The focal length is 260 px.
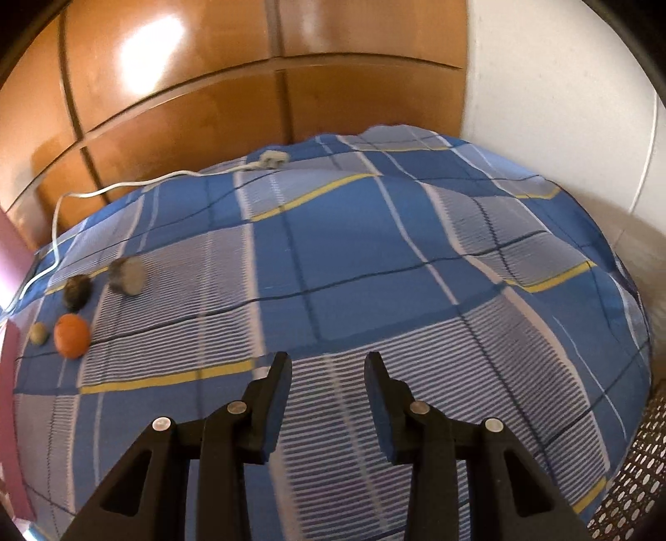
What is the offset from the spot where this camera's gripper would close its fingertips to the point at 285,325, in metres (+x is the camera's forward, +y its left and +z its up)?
(0.030, 0.027, 0.014)

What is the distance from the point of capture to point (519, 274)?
0.173 m

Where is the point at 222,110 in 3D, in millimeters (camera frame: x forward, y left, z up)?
(322, 174, 298)

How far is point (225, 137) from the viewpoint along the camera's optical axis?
35.9 cm

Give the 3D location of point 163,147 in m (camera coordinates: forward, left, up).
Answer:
(0.328, 0.286, 0.250)

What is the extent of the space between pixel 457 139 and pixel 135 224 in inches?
20.97

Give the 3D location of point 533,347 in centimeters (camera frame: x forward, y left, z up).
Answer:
(11.7, -12.6, -3.5)

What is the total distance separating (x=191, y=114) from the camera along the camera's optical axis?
1.006 ft

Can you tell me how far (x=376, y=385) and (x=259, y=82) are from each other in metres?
0.451

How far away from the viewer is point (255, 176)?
251 mm

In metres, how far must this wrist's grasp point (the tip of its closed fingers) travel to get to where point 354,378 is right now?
0.017

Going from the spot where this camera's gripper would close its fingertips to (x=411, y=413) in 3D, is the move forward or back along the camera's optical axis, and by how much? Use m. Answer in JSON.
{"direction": "back", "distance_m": 0.057}

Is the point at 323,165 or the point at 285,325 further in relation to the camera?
the point at 323,165

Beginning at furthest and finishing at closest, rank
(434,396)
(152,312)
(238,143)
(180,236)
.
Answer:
1. (238,143)
2. (180,236)
3. (152,312)
4. (434,396)

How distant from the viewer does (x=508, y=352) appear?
0.415 feet

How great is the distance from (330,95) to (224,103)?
18.1cm

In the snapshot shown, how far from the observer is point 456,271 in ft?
0.583

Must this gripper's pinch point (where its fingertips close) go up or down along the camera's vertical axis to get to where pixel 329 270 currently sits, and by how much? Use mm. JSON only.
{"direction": "up", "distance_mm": 51}

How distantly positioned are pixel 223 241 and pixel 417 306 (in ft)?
0.584

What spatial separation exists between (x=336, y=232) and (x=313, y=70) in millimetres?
332

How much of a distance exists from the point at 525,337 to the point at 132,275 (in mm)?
307

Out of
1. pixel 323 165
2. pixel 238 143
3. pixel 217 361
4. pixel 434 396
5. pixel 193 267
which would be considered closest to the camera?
pixel 434 396

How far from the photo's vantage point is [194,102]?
29.4 centimetres

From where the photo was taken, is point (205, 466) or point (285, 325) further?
point (285, 325)

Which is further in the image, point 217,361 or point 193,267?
point 193,267

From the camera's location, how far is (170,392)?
12.8 cm

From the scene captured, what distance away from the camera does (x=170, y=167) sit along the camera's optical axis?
1.174 feet
